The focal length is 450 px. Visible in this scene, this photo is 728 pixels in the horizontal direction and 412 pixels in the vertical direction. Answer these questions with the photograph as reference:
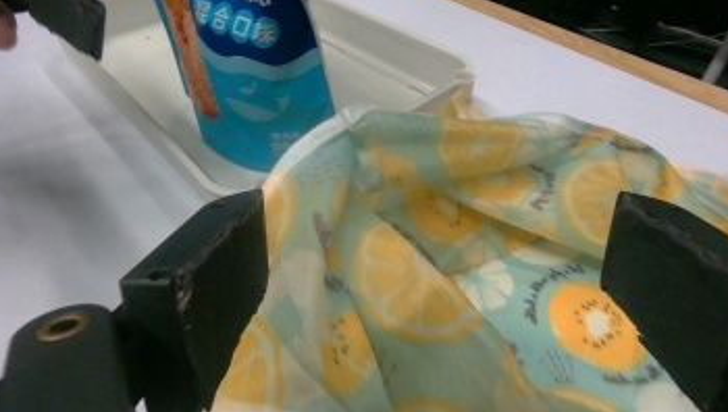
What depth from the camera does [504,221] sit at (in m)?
0.233

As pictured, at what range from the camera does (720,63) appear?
1334 millimetres

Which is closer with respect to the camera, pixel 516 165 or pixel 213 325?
pixel 213 325

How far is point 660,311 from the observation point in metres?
0.077

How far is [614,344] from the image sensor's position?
21.0 cm

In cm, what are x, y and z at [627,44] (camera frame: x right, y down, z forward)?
(101.4, -62.2, 166.4)

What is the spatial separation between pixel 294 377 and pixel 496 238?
156 millimetres

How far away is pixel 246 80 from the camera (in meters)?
0.241

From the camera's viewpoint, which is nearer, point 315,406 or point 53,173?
point 315,406

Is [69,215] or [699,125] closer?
[69,215]

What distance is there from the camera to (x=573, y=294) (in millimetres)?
230

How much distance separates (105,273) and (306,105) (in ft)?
0.458

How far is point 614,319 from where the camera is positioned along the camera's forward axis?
0.219m

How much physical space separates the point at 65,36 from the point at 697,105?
0.434 meters

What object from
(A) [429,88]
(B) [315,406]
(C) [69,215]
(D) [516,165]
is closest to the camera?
(B) [315,406]

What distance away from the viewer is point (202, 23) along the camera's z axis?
239mm

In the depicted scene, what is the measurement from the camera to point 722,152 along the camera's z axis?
0.309 metres

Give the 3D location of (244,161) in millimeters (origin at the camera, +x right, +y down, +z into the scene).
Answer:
(-77, -29, 296)

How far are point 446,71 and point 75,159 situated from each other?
27.0cm

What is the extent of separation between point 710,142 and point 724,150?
0.011 meters

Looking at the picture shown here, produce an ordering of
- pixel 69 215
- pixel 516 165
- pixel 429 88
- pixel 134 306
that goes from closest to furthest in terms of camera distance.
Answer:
1. pixel 134 306
2. pixel 516 165
3. pixel 69 215
4. pixel 429 88

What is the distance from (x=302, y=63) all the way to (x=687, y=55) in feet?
6.329

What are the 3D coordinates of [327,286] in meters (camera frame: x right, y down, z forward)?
(-0.011, 0.025, 0.142)
